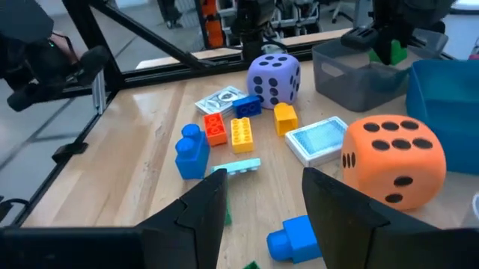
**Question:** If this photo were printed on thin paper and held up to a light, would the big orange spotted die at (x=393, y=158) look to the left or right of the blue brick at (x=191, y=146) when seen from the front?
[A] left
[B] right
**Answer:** B

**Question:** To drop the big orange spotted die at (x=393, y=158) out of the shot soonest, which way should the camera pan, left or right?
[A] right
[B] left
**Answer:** B

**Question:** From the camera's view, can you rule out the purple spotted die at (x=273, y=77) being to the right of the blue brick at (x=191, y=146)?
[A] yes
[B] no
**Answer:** B

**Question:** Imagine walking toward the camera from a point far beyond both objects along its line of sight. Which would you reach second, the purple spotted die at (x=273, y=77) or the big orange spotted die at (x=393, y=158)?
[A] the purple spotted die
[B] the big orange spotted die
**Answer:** B

